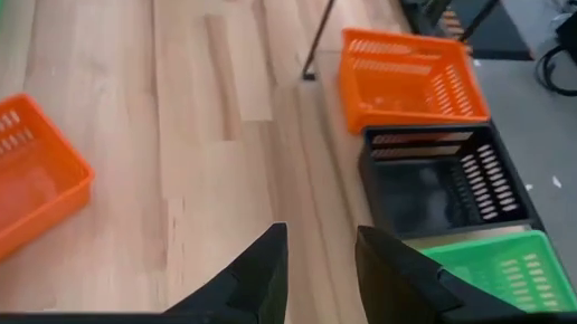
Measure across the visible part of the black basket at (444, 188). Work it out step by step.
Physical size: about 15.6 cm
Opposite edges: (363, 185), (516, 174)
Size in the image = sqrt((516 - 363)^2 + (185 - 174)^2) = 153 px
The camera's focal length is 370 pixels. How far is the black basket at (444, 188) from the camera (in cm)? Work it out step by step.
Distance = focal length * physical size / size in the image = 370 * 15.6 / 153 = 37.7 cm
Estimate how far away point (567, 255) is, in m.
1.485
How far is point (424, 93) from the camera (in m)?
0.472
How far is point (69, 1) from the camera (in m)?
0.463
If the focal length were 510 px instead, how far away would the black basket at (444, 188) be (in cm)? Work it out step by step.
Distance = focal length * physical size / size in the image = 510 * 15.6 / 153 = 52.0 cm
